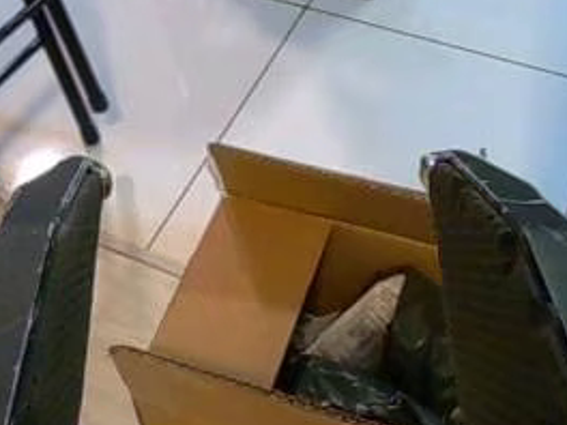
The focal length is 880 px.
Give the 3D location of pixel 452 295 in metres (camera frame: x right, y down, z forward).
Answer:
(0.019, 0.009, 0.105)

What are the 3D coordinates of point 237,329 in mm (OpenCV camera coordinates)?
(-32, 78, 610)

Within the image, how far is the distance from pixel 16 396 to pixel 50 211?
0.88 inches

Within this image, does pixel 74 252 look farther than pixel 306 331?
No

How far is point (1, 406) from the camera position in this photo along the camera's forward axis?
0.07 meters

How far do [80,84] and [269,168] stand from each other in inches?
20.46

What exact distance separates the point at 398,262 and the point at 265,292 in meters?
0.11

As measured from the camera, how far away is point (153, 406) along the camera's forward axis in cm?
55.2

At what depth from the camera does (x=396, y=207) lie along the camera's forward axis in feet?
1.96

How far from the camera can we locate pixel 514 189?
9.3 cm

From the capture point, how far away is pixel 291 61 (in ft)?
3.88

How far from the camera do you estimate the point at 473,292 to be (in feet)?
0.32

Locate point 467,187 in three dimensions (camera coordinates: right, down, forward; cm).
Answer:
(1.9, -0.3, 9.7)

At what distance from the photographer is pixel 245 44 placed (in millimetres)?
1201

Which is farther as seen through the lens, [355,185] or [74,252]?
[355,185]

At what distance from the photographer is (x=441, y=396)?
25.32 inches

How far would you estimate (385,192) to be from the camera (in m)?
0.58

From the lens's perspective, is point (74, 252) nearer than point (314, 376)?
Yes

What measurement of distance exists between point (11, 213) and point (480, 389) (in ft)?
0.17

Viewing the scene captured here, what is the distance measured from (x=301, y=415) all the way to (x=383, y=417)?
103 millimetres

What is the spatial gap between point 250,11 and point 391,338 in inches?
28.01
